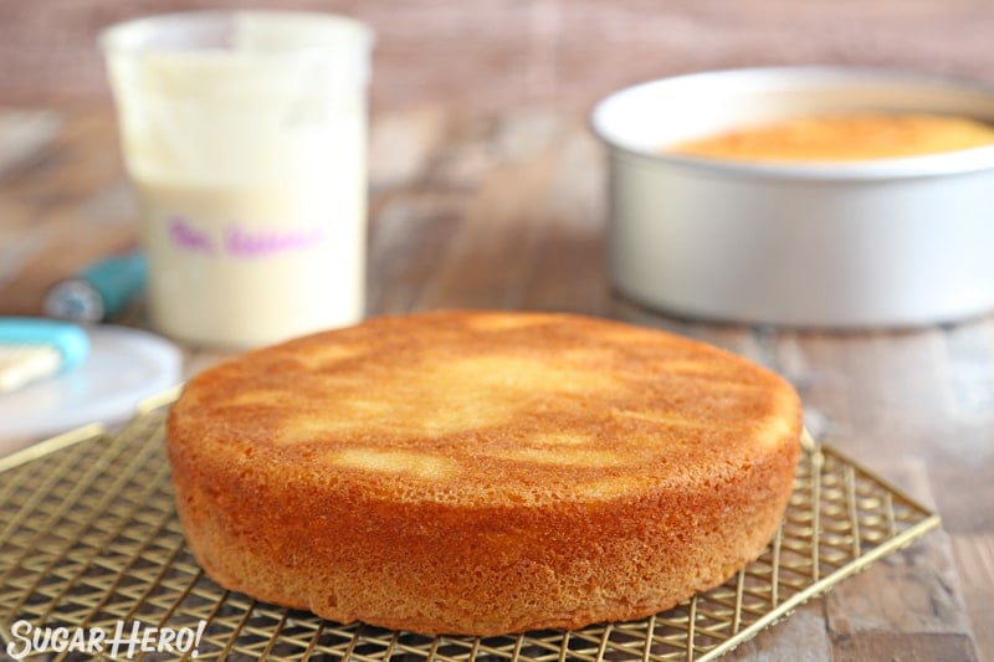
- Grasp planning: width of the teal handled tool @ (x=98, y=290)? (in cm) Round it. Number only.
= 3
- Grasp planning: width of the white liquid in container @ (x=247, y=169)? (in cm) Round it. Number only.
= 10
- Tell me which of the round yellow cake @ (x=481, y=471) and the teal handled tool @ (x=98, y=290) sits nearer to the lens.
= round yellow cake
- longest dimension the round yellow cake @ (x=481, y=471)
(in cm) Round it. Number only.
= 20
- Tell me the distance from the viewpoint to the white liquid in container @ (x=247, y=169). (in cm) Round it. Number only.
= 87
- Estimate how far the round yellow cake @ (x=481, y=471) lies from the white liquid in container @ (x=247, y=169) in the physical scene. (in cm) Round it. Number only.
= 26
